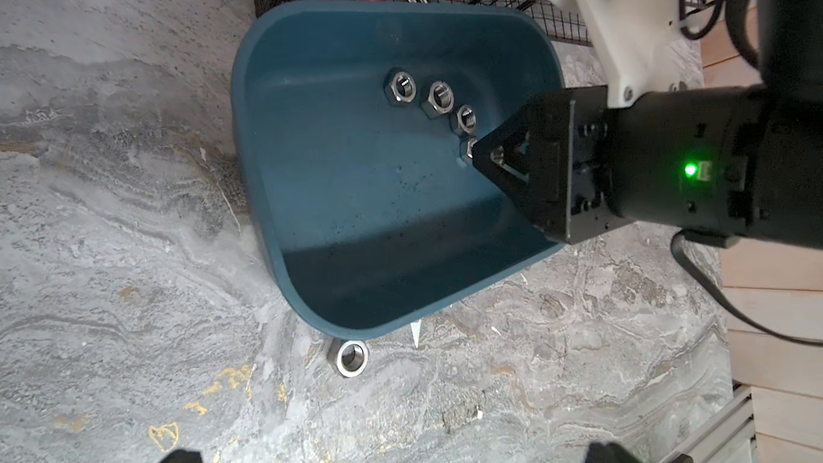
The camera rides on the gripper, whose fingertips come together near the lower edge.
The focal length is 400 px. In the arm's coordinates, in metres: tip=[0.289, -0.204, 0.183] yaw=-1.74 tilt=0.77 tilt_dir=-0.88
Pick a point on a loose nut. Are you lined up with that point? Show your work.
Loose nut: pixel (350, 357)
Going straight down, the gripper lands at: (243, 345)
Gap right in the picture ≈ 0.068 m
Gap up in the picture ≈ -0.015 m
Picture right, in the arm's axes = (cos(yaw), sin(yaw)) = (cos(-1.74), sin(-1.74)) = (-0.168, -0.986)
Picture up, in the arm's axes = (-sin(yaw), cos(yaw)) = (0.986, -0.168)
Move = gap right · picture right + gap up · picture up = 0.068 · (-0.168, -0.986) + (-0.015) · (0.986, -0.168) = (-0.026, -0.065) m
New position = tip + move = (0.289, -0.204) + (-0.026, -0.065) = (0.263, -0.269) m
Length of the move = √((-0.026)² + (-0.065)²) = 0.070 m
Lined up (within 0.02 m)? 0.070 ≥ 0.02, so no
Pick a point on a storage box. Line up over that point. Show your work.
Storage box: pixel (358, 217)
Going straight down, the gripper lands at: (243, 345)
Gap right in the picture ≈ 0.072 m
Gap up in the picture ≈ 0.074 m
Picture right, in the arm's axes = (cos(yaw), sin(yaw)) = (cos(-1.74), sin(-1.74)) = (-0.168, -0.986)
Picture up, in the arm's axes = (-sin(yaw), cos(yaw)) = (0.986, -0.168)
Move = gap right · picture right + gap up · picture up = 0.072 · (-0.168, -0.986) + 0.074 · (0.986, -0.168) = (0.061, -0.083) m
New position = tip + move = (0.289, -0.204) + (0.061, -0.083) = (0.350, -0.287) m
Length of the move = √(0.061² + (-0.083)²) = 0.103 m
Lined up already (within 0.02 m)? 0.103 ≥ 0.02, so no
